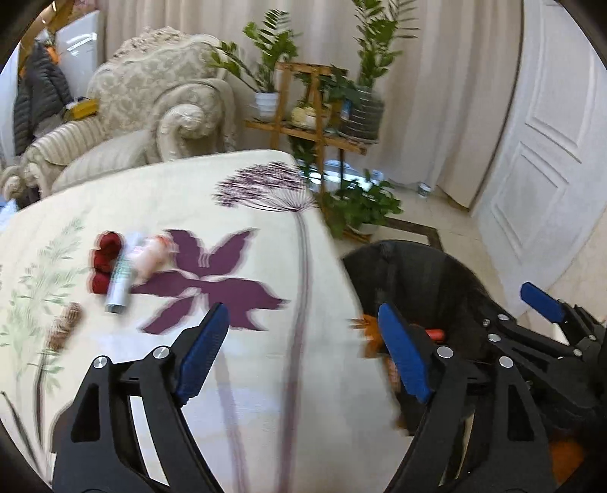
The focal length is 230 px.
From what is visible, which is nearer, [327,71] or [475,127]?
[327,71]

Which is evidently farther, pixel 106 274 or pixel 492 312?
pixel 106 274

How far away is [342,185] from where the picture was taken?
1048 mm

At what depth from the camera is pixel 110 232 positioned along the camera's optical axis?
17.0cm

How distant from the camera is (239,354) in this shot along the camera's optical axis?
0.444ft

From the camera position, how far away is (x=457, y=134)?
1.188m

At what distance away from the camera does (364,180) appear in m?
1.056

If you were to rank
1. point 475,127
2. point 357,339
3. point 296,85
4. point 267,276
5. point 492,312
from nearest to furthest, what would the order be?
point 492,312
point 357,339
point 267,276
point 296,85
point 475,127

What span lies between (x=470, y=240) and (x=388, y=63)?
3.902 feet

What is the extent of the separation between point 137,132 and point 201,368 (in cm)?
141.3

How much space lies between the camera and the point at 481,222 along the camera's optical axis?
1.297 m

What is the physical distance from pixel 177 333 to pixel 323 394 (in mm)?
108

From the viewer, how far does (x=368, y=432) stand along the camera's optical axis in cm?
10.2

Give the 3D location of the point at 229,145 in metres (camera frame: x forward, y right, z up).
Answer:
(1.039, -0.367, 0.491)

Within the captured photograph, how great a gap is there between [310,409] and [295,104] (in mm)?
1061

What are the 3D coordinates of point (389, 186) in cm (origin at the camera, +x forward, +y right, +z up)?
(98.4, 38.1, 26.5)

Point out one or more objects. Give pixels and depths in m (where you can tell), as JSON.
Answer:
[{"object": "brown dried sprig", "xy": [66, 325]}, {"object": "pale pink wad", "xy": [155, 253], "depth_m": 0.172}, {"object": "white-and-green cylindrical tube", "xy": [120, 281], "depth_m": 0.152}]

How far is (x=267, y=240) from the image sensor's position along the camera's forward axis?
0.690 ft
